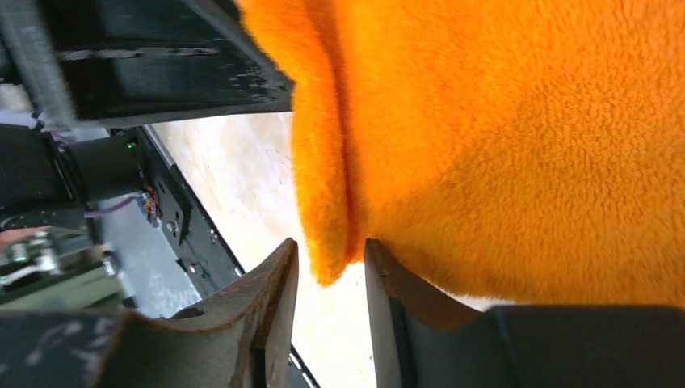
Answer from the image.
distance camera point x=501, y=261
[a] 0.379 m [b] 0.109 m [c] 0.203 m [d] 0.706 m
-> [b] 0.109 m
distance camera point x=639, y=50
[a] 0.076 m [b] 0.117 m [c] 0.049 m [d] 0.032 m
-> [a] 0.076 m
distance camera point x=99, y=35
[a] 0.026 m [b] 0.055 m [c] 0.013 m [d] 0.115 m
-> [d] 0.115 m
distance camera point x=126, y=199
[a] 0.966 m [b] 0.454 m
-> [b] 0.454 m
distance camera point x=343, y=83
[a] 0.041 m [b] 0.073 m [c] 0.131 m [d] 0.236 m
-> [c] 0.131 m
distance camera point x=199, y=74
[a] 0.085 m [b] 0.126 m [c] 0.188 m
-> [b] 0.126 m
